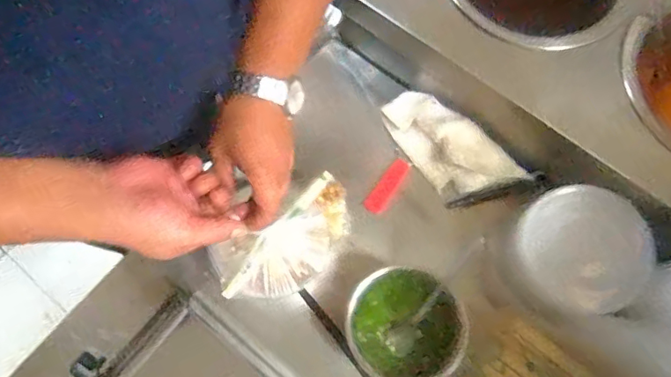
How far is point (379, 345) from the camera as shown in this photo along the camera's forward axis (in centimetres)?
61.8

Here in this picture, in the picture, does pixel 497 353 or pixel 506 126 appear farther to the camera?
pixel 506 126

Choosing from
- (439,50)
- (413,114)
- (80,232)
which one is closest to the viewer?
(80,232)

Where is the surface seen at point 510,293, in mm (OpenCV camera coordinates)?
(211, 127, 623)

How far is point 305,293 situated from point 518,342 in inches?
10.31

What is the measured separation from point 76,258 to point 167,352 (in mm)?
879

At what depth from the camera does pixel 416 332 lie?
24.12 inches

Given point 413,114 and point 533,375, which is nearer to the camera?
point 533,375

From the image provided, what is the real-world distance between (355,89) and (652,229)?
415mm

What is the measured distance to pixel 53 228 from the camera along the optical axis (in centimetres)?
38.8

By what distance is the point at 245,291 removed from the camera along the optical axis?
593 mm

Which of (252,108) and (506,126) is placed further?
(506,126)

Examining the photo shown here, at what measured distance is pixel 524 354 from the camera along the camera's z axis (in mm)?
590

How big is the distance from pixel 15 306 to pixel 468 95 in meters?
1.435

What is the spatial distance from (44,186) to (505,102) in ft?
1.614

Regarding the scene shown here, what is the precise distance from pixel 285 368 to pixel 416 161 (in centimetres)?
32.3

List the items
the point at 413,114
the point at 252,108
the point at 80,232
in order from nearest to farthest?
1. the point at 80,232
2. the point at 252,108
3. the point at 413,114

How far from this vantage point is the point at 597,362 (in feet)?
1.890

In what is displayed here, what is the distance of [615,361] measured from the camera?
57.1 centimetres

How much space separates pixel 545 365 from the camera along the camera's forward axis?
58.4cm

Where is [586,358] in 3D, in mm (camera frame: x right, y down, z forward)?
(282, 191, 580)

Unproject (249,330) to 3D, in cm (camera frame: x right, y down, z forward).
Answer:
(-11.2, 18.6, 67.3)

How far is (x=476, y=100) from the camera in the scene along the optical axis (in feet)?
2.160
